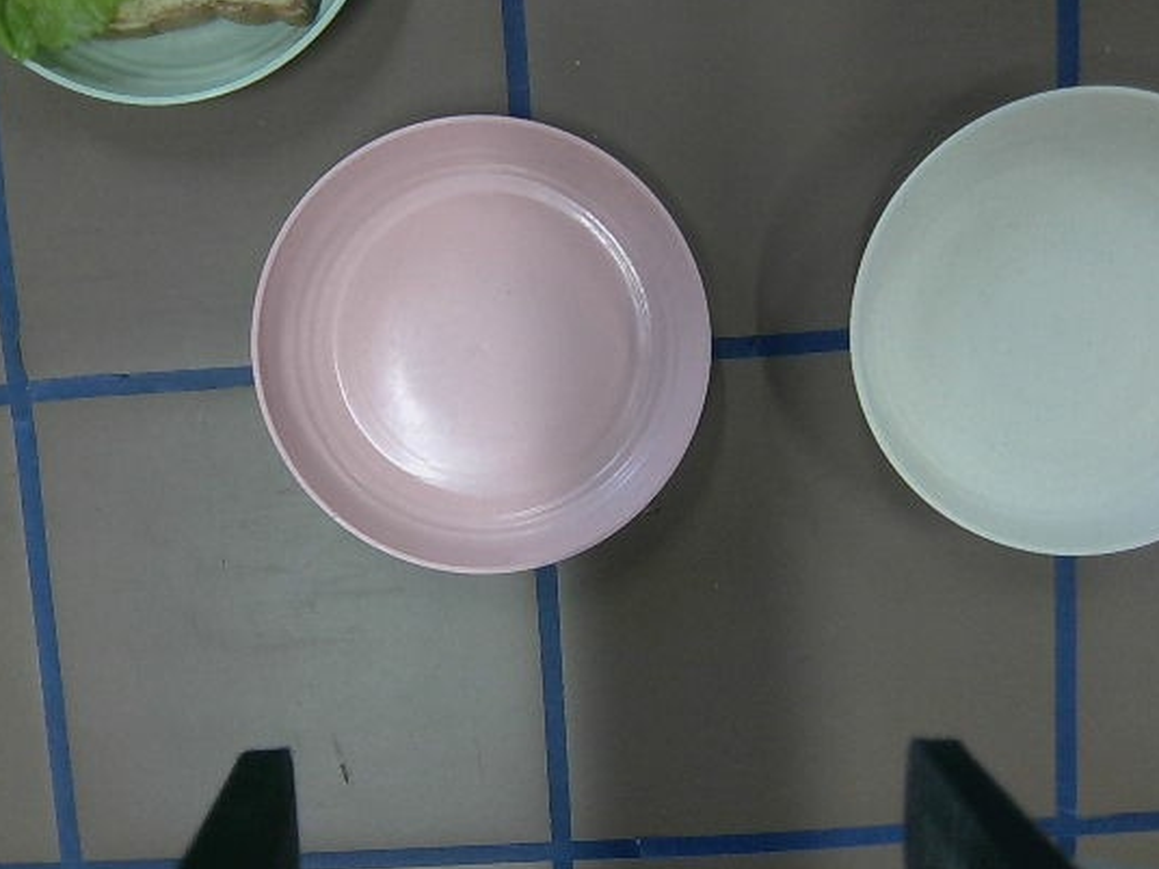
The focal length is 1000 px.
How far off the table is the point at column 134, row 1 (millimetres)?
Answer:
Its height is 25 mm.
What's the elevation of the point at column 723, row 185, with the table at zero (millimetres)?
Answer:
It's 0 mm up.
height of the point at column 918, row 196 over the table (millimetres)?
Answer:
It's 22 mm up.
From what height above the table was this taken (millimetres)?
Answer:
It's 466 mm up.
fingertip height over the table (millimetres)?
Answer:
The drop is 312 mm.
